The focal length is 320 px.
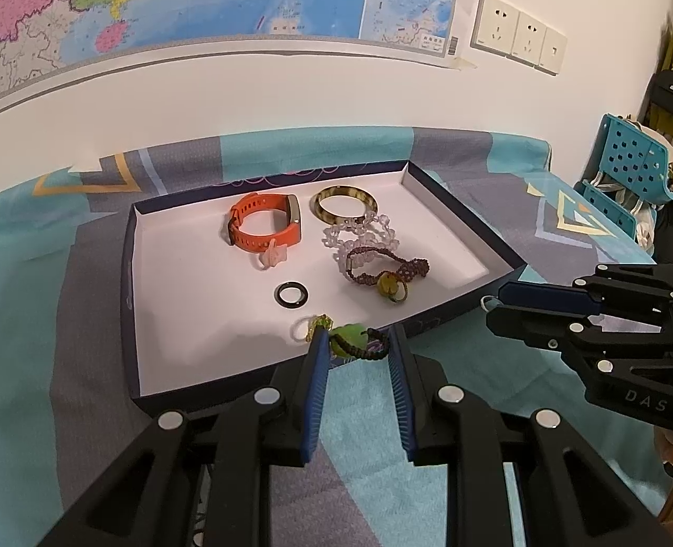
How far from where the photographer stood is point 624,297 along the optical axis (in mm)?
124

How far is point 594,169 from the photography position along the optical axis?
2.212 ft

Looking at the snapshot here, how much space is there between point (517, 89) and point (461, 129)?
14.8 cm

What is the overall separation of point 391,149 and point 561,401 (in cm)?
35.6

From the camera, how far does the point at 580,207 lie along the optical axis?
404 mm

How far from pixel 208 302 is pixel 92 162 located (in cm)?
23.2

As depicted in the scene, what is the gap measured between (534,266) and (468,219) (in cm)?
8.8

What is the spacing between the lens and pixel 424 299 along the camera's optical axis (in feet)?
0.80

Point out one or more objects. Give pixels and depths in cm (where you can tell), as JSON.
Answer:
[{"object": "blue perforated chair", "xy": [628, 160]}, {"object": "cloth", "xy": [13, 333]}, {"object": "green stone pendant", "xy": [349, 337], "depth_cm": 12.5}, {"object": "dark blue tray", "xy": [187, 281], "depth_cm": 22.7}]

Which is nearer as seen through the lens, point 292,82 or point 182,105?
point 182,105

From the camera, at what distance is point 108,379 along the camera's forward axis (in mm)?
162

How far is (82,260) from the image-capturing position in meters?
0.22

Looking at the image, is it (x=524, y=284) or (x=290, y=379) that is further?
(x=524, y=284)

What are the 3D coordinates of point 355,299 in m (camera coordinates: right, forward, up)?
(0.014, 0.235, -0.019)

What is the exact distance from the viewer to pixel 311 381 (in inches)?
3.56

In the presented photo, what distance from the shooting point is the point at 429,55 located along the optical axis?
1.128 ft

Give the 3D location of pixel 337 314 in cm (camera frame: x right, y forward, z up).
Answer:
(0.0, 22.4, -2.9)

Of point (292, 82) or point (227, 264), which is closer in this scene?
point (227, 264)
